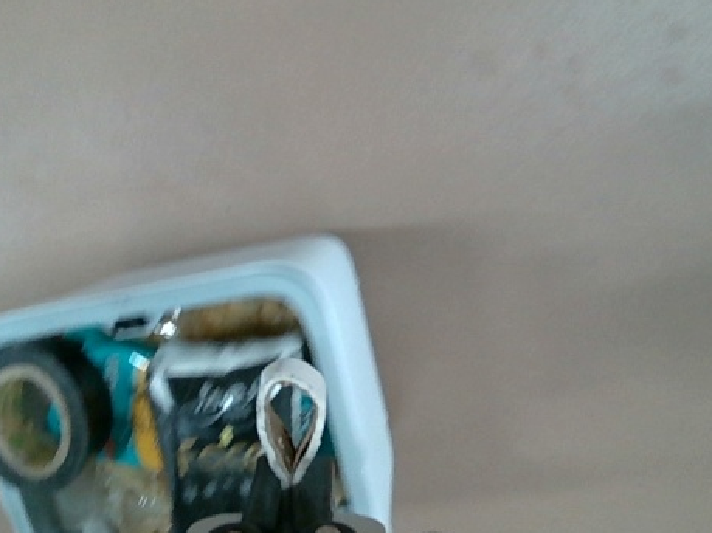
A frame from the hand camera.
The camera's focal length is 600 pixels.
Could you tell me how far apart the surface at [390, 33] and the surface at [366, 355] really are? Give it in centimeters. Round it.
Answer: roughly 16cm
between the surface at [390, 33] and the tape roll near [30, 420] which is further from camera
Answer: the surface at [390, 33]
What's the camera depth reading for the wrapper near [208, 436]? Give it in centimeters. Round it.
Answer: roughly 20cm
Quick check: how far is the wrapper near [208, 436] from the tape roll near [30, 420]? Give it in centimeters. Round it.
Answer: roughly 9cm
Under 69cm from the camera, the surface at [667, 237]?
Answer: yes
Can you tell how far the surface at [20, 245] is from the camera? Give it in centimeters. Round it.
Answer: roughly 34cm
